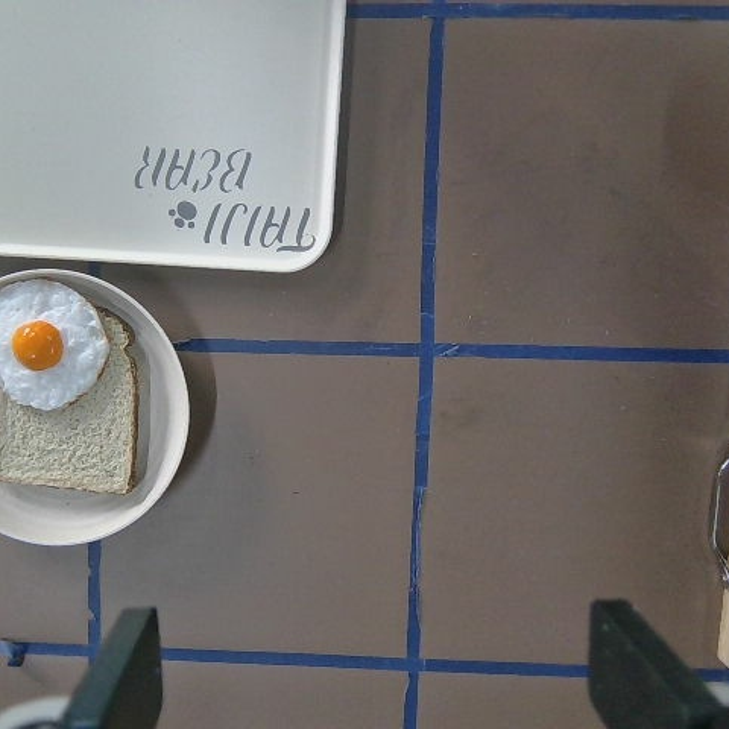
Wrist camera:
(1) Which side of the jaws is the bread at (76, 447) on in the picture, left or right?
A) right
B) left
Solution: B
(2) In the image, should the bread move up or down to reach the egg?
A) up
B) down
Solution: A
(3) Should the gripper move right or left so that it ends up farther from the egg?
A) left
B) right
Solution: B
